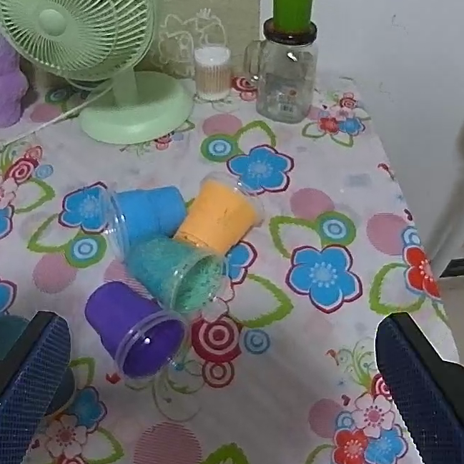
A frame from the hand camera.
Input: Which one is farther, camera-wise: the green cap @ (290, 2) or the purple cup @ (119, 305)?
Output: green cap
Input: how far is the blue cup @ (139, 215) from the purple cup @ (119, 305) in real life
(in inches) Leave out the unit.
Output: 4.2
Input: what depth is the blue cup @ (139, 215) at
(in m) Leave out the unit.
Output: 0.439
